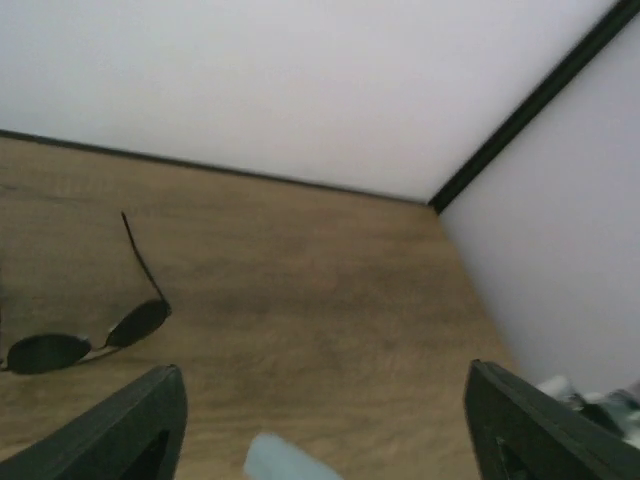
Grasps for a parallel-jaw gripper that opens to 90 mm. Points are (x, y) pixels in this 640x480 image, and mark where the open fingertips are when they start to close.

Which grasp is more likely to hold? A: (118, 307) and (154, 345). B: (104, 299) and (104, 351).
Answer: A

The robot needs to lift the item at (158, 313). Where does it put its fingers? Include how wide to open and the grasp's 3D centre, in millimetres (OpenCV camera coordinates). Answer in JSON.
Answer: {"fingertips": [[142, 297], [146, 347]], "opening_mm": 56, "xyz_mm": [-183, 80, 398]}

